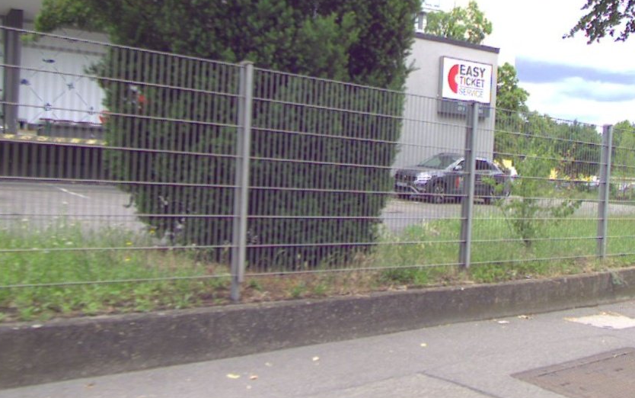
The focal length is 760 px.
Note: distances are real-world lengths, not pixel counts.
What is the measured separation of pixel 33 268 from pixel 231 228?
1.74m

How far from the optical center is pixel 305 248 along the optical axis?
21.9ft

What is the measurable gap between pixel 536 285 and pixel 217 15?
391 cm

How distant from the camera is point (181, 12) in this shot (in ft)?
18.6

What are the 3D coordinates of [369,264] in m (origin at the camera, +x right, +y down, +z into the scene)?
(0.46, 0.55, 6.67)

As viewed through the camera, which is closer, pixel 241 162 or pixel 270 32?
pixel 241 162

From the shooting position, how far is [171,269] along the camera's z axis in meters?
5.62

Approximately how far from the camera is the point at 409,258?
22.3 feet

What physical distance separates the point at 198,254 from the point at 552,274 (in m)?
3.56

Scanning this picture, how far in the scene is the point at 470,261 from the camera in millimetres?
6941

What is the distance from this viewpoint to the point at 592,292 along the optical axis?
798cm

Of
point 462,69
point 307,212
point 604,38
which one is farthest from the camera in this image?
point 462,69

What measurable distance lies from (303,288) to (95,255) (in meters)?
1.54

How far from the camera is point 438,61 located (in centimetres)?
2670

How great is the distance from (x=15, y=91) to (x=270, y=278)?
236 cm

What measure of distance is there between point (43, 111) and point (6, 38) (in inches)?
673

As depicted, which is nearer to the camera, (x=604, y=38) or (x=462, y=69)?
(x=604, y=38)

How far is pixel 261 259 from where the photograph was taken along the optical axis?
6233mm

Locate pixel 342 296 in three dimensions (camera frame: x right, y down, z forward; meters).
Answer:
(0.18, 0.69, 5.63)

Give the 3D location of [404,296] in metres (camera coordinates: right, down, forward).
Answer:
(0.70, 0.76, 6.05)

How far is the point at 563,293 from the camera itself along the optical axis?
7.64m

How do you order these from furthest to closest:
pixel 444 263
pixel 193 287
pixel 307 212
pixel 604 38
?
1. pixel 604 38
2. pixel 444 263
3. pixel 307 212
4. pixel 193 287

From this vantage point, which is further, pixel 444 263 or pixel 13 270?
pixel 444 263
